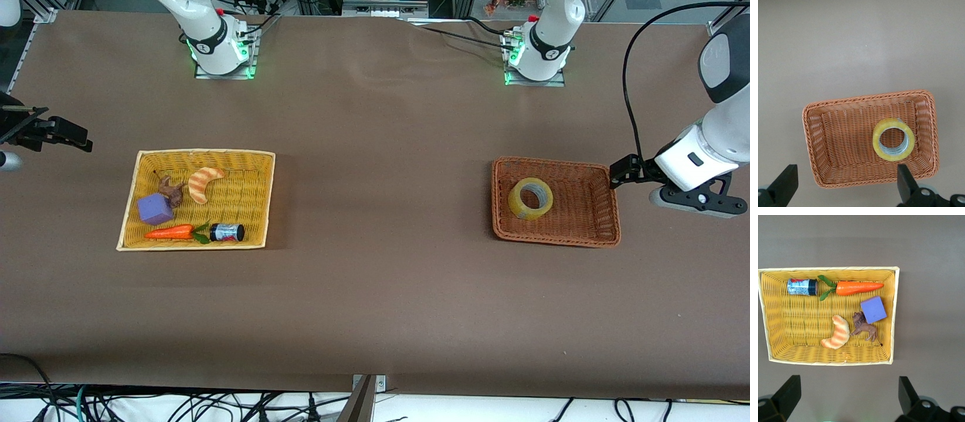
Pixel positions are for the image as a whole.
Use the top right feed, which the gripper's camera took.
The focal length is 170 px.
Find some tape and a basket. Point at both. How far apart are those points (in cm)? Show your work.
Tape: pixel (893, 138), depth ≈ 50.4 cm
Basket: pixel (866, 100), depth ≈ 43.2 cm
Difference in the image plane ≈ 14.1 cm
Depth difference = 50.4 - 43.2 = 7.2 cm
Total distance = √(difference in the image plane² + depth difference²) = √(14.1² + 7.2²) = 15.8 cm
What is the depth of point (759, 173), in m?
0.530
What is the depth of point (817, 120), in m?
0.483
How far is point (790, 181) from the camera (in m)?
0.133
